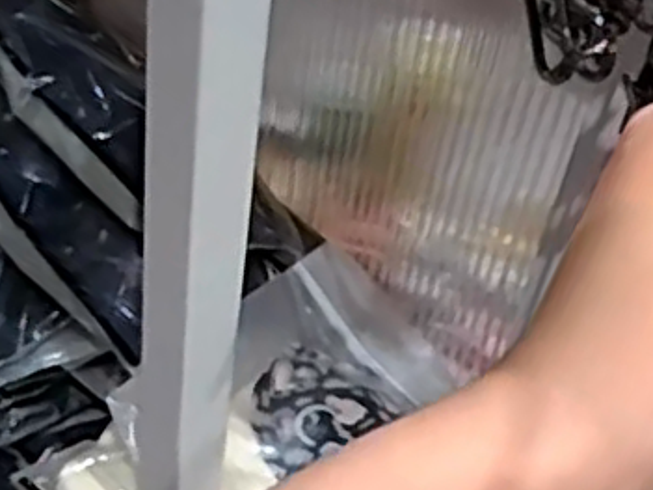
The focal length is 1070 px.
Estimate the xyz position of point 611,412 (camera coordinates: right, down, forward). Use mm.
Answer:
(55, 33, 219)

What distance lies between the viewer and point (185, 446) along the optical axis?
391 millimetres

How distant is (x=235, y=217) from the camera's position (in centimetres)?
33.4

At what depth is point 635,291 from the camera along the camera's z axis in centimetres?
22.4

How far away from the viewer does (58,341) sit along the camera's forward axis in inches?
26.82

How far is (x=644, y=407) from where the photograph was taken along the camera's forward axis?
0.217 m

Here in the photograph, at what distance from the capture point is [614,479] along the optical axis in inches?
8.72

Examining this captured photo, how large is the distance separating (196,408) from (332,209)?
1.775 feet

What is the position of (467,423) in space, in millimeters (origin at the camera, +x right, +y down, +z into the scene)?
(29, 38, 230)

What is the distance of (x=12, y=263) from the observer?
26.43 inches

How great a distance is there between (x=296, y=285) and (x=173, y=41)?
451mm

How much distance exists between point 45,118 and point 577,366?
522mm

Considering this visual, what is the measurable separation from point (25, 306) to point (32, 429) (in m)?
0.116

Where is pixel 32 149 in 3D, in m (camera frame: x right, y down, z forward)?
(-0.204, -0.066, 0.724)

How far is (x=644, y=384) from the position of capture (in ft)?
0.714

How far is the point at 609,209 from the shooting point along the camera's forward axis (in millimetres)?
237

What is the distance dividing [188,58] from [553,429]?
0.137m
